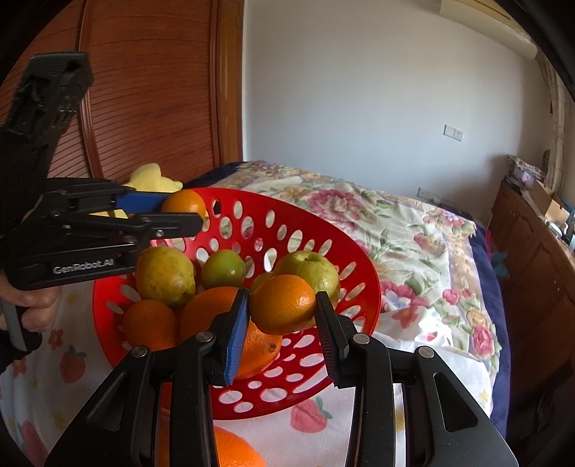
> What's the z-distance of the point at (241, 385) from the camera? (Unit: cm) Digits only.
12.9
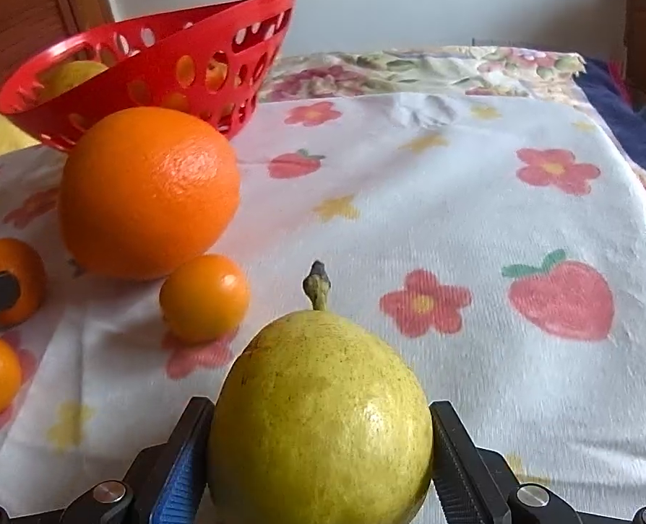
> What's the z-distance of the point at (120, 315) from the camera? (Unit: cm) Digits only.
19.3
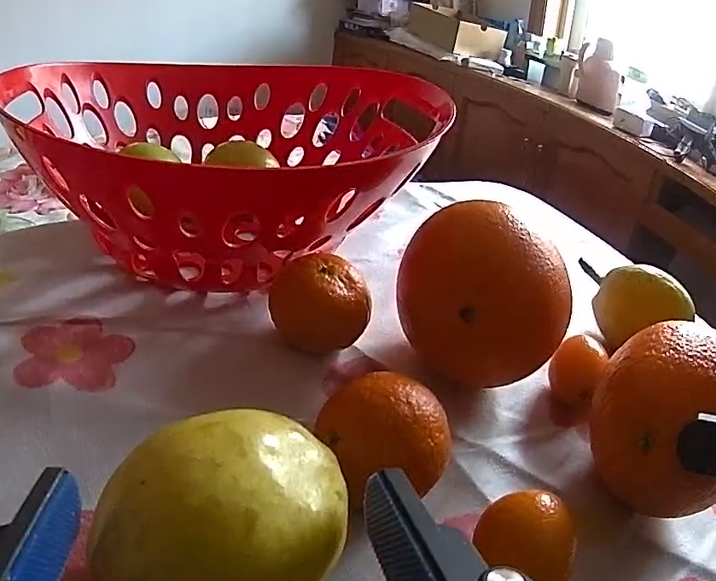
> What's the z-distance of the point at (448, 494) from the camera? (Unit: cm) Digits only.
18.3
